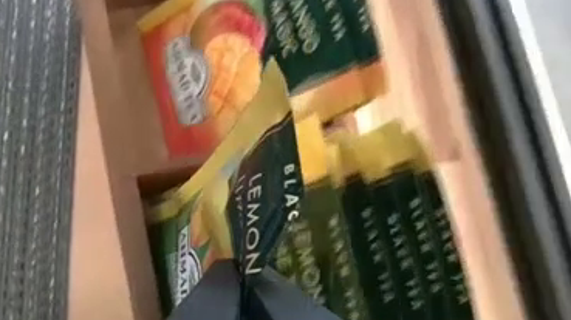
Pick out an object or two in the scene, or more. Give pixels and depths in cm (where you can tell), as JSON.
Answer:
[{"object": "orange sachet", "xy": [211, 68], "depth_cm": 16.9}, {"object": "tray", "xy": [104, 173]}, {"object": "yellow sachet", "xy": [257, 180], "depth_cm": 10.2}]

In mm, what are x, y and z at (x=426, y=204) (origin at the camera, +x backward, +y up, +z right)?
(-132, -11, 34)

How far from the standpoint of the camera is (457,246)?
130 mm

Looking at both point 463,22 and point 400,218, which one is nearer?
point 400,218

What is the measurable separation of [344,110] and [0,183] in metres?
0.126

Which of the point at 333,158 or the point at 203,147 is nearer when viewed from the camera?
the point at 333,158

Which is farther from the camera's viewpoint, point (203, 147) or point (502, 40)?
point (502, 40)

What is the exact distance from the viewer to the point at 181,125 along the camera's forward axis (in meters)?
0.173

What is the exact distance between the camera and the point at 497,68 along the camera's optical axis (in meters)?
0.229

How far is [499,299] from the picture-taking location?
0.216m

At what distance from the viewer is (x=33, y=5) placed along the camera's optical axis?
19.4cm

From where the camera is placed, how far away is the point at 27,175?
176mm

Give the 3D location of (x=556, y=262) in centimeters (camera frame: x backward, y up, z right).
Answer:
(-21.2, -4.0, 10.3)

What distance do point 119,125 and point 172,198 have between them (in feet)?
0.088

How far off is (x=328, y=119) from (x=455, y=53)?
4.45 inches

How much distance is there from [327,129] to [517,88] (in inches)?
4.42

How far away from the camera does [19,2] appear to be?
0.193 meters

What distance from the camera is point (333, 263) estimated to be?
12.7 centimetres
